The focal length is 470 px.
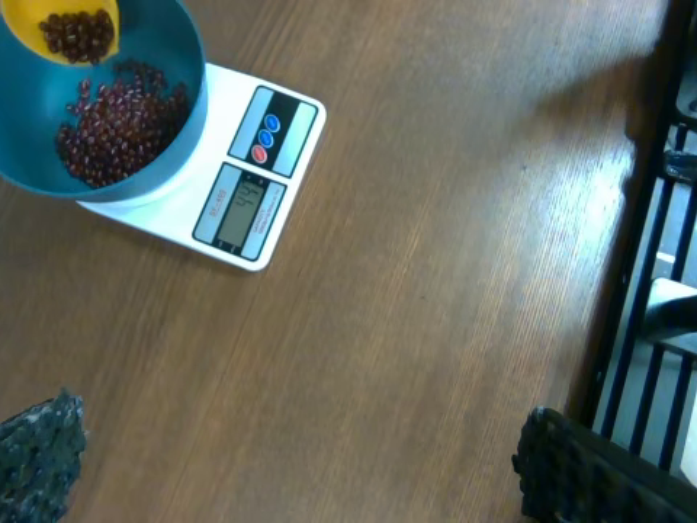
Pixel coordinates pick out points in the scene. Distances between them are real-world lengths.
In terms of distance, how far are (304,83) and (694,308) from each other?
33.7 centimetres

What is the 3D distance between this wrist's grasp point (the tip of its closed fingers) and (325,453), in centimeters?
27.7

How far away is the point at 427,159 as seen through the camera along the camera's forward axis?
1.316 ft

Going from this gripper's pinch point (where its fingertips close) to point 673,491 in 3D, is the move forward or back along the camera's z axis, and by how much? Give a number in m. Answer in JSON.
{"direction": "back", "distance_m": 0.028}

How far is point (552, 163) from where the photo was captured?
402mm

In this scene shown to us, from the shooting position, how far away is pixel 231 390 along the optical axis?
0.358 m

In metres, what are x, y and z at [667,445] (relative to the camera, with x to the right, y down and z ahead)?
(0.219, 0.127, 0.342)

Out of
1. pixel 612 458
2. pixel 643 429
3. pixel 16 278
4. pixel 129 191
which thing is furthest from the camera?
pixel 16 278

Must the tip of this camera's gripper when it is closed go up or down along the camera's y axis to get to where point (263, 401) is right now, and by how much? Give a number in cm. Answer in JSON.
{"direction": "down", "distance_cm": 7.3}

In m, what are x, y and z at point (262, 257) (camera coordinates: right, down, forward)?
(-0.068, -0.003, 0.366)

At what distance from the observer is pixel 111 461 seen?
1.129ft

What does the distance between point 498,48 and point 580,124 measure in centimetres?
9.6

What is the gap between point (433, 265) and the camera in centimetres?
38.2

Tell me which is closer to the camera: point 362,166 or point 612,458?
point 612,458

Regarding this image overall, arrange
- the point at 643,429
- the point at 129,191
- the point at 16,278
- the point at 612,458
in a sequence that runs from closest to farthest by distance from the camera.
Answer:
the point at 612,458 < the point at 129,191 < the point at 643,429 < the point at 16,278

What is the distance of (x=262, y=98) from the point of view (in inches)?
15.26

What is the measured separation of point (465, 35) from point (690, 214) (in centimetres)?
23.2

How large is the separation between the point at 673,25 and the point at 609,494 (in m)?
0.493

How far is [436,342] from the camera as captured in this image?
369 mm

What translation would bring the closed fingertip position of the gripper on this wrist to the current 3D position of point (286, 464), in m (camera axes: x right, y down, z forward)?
(-0.037, 0.117, 0.252)

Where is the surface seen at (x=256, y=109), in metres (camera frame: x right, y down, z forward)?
(-0.077, -0.126, 0.385)

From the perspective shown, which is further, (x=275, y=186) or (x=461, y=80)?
(x=461, y=80)

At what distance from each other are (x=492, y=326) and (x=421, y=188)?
123mm

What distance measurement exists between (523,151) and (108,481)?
0.421 metres

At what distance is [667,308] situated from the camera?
34.6 cm

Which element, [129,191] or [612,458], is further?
[129,191]

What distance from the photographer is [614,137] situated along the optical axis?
1.339 feet
